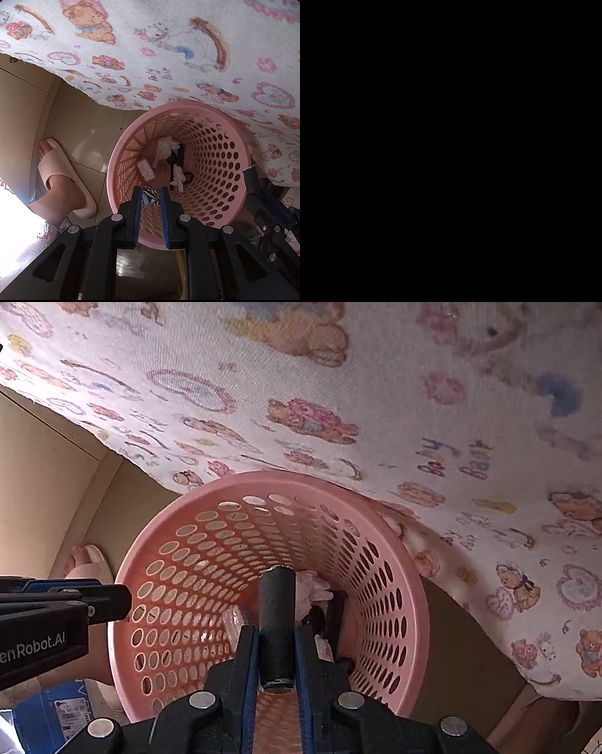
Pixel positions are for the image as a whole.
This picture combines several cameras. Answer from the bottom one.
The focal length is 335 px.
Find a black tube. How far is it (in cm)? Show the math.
Position in the image: (278, 619)
Endpoints: (259, 629), (294, 629)
Span in the image = 294 - 259 = 35 px
True span ≈ 1.3 cm
Distance = focal length · true span / span in the image = 335 · 1.3 / 35 = 12.4 cm
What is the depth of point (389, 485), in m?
0.155
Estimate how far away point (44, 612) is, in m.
0.074
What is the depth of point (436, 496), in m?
0.137
